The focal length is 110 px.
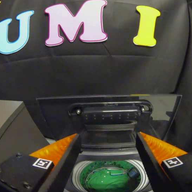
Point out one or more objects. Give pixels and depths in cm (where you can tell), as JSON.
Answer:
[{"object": "green clothes", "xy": [107, 180]}, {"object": "lid", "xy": [163, 107], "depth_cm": 24.0}, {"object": "washing machine", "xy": [78, 184]}]

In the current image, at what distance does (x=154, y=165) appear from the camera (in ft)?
0.226

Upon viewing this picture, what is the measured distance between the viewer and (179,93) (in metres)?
0.707

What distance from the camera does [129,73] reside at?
0.688 metres

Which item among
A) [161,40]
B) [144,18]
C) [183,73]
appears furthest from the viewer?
[183,73]

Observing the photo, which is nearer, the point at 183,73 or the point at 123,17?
the point at 123,17

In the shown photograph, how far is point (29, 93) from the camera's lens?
0.740m

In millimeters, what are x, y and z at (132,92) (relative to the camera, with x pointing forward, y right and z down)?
(768, 250, -25)

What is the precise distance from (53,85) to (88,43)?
378 millimetres

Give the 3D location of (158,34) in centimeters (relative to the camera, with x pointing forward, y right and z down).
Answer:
(52.1, 36.8, -43.0)

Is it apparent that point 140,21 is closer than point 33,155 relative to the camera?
No

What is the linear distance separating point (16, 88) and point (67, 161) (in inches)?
33.40

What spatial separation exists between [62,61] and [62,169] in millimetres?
661

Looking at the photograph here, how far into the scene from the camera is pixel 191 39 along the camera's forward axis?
1.525ft

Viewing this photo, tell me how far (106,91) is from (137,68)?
0.269m

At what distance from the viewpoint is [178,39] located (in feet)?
1.705

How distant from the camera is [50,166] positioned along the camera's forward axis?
0.069 metres

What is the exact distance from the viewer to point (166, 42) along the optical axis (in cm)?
54.6
